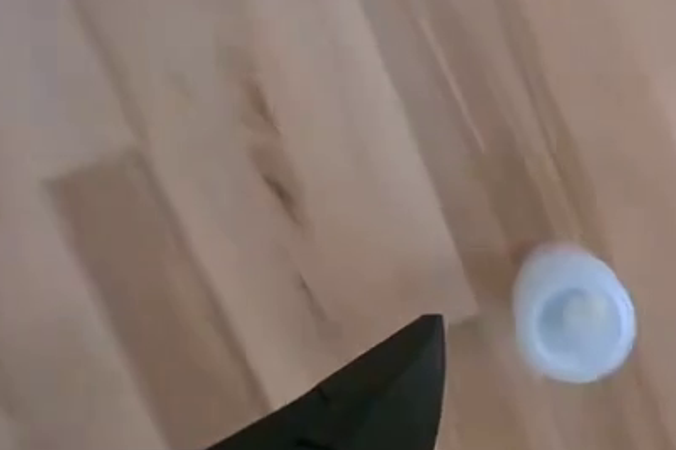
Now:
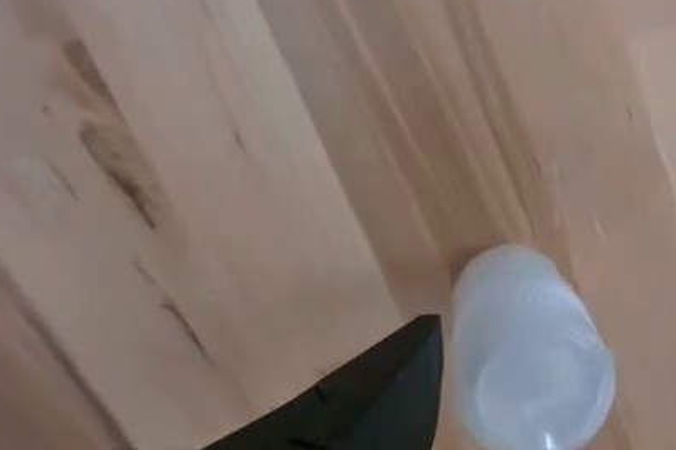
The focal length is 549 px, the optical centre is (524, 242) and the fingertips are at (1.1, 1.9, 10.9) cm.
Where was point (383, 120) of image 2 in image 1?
[467, 143]
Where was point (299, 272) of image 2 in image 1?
[398, 259]
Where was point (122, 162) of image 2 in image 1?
[278, 175]
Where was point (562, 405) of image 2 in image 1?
[595, 347]
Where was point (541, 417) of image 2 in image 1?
[579, 352]
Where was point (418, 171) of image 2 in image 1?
[492, 180]
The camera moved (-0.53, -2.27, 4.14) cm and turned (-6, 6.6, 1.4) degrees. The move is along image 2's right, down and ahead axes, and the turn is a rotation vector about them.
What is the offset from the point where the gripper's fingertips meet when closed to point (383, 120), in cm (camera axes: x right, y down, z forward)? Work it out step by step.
Match in image 1: (467, 143)
Lens distortion: small
Without the rotation = (467, 143) rotated by (6, -6.6, -1.4) degrees = (396, 82)
Parallax in y = 82 - 120 = -38 px
Pixels from centre = 82 - 242 = -160 px
Depth = (focal length · move down - pixels from centre · move ahead) / parallax = (549 · (-2.27) - (-160) · 4.14) / (-38) = (-1246.23 - (-662.4)) / (-38) = -583.83 / (-38) = 15.4 cm
Right of the camera = (x - centre x) · depth / focal length = (383 - 524) · 15.4 / 549 = -4.0 cm
Down from the camera = (y - centre y) · depth / focal length = (120 - 242) · 15.4 / 549 = -3.4 cm
Offset = (right, down, depth) - fingertips = (-4.0, -3.4, 15.4) - (1.1, 1.9, 10.9) = (-5.1, -5.3, 4.5) cm
Would closing now pinch that exact spot? no
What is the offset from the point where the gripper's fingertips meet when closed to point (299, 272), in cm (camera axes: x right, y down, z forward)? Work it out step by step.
Match in image 1: (398, 259)
Lens distortion: small
Without the rotation = (398, 259) rotated by (6, -6.6, -1.4) degrees = (329, 205)
Parallax in y = 205 - 272 = -67 px
Pixels from centre = 205 - 242 = -37 px
Depth = (focal length · move down - pixels from centre · move ahead) / parallax = (549 · (-2.27) - (-37) · 4.14) / (-67) = (-1246.23 - (-153.18)) / (-67) = -1093.05 / (-67) = 16.3 cm
Right of the camera = (x - centre x) · depth / focal length = (299 - 524) · 16.3 / 549 = -6.7 cm
Down from the camera = (y - centre y) · depth / focal length = (272 - 242) · 16.3 / 549 = 0.9 cm
Offset = (right, down, depth) - fingertips = (-6.7, 0.9, 16.3) - (1.1, 1.9, 10.9) = (-7.8, -1.0, 5.4) cm
Would closing now pinch that exact spot? no
